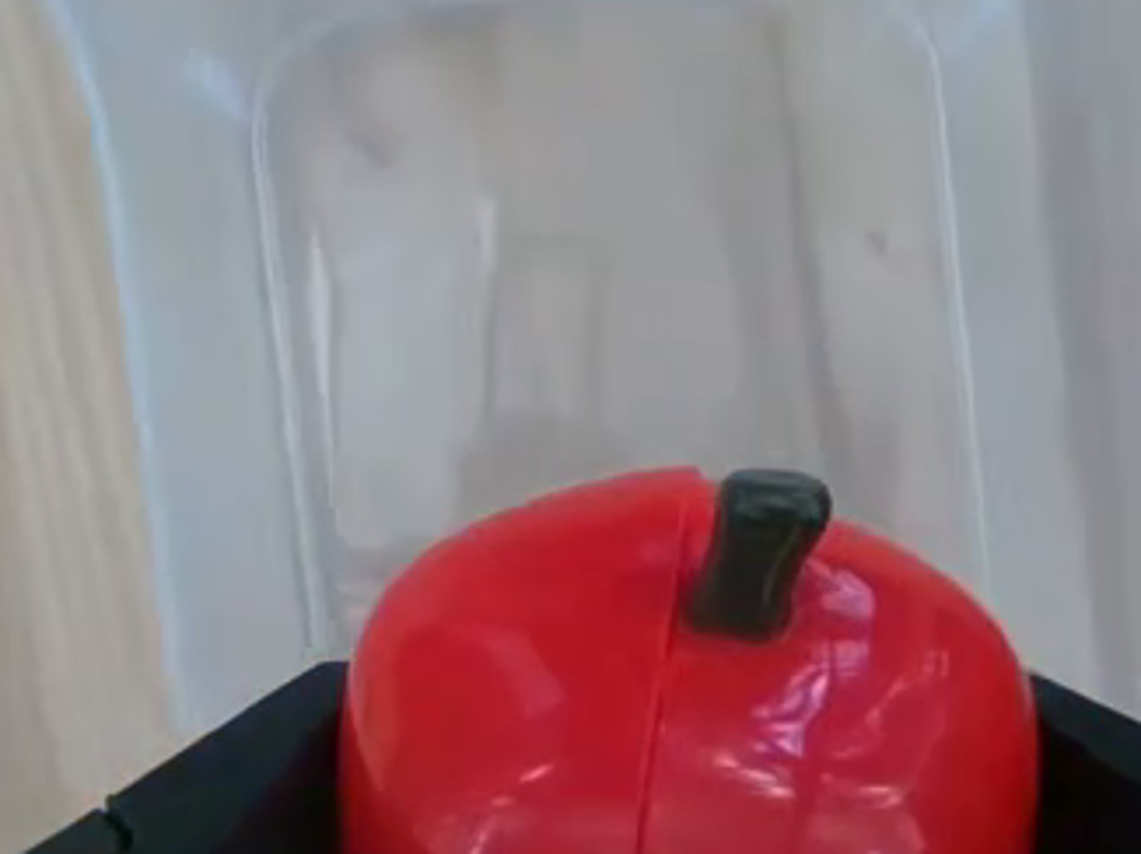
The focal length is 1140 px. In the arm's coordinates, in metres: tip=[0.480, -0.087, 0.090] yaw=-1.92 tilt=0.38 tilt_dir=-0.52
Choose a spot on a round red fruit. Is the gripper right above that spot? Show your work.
Round red fruit: pixel (666, 810)
Where the gripper would land: (695, 729)
Gap right in the image ≈ -0.006 m
Gap up in the image ≈ 0.000 m
Image right, in the arm's axes = (cos(yaw), sin(yaw)) = (cos(-1.92), sin(-1.92)) = (-0.342, -0.940)
Image up, in the arm's axes = (-sin(yaw), cos(yaw)) = (0.940, -0.342)
Move = gap right · image right + gap up · image up = -0.006 · (-0.342, -0.940) + 0.000 · (0.940, -0.342) = (0.002, 0.006) m
Target = tip + move = (0.480, -0.087) + (0.002, 0.006) = (0.482, -0.081) m
Distance to move = √(0.002² + 0.006²) = 0.006 m
Lined up (within 0.02 m)? 0.006 < 0.02, so yes
